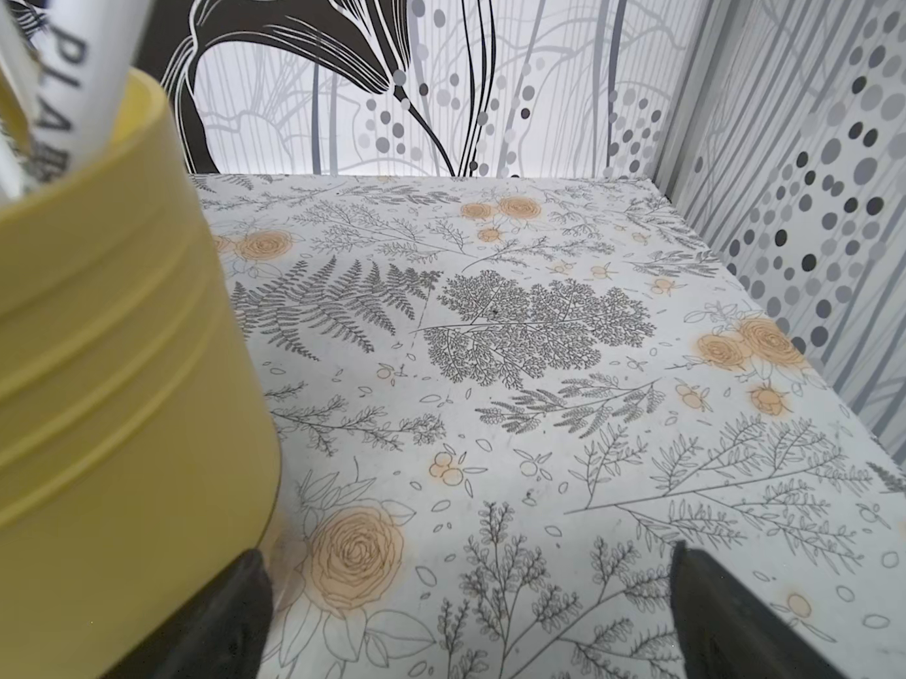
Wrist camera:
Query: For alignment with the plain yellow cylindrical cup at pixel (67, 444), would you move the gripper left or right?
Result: left
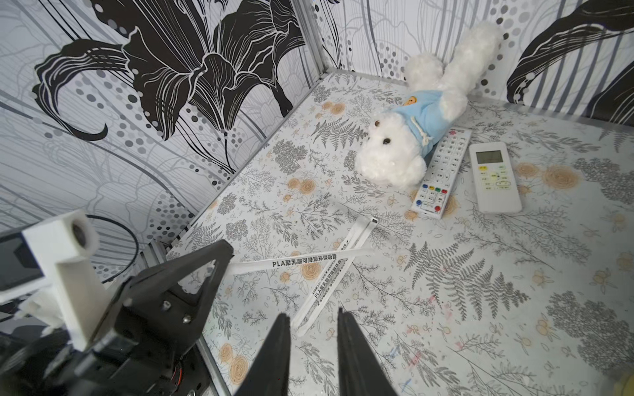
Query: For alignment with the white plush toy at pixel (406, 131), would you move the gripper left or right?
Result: right
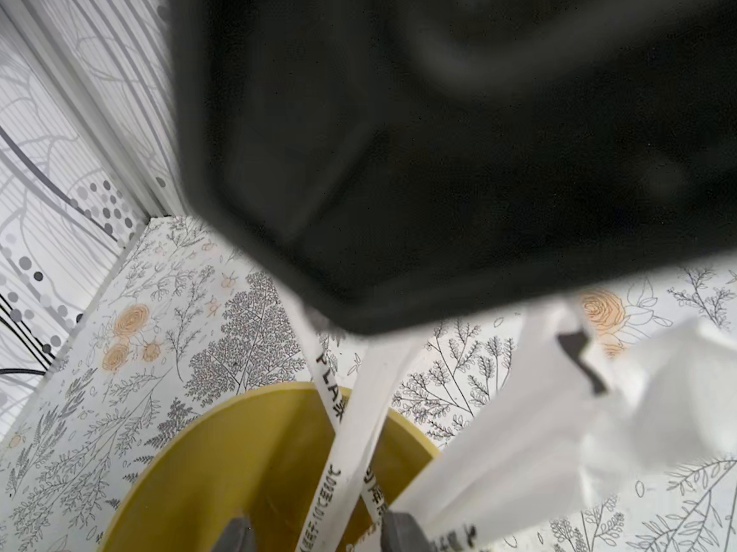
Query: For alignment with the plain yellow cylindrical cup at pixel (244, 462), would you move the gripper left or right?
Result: left
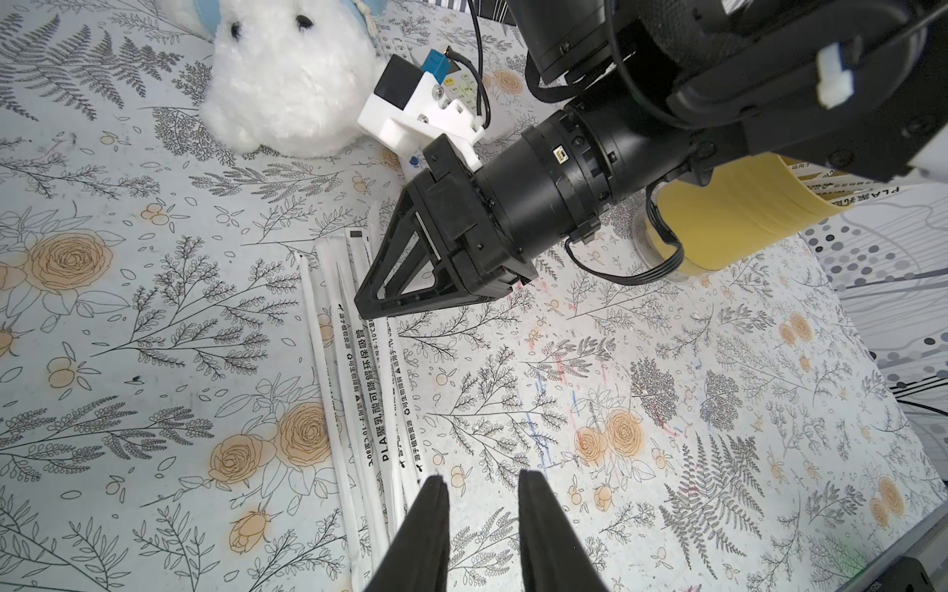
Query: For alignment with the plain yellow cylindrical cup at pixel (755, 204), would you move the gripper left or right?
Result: right
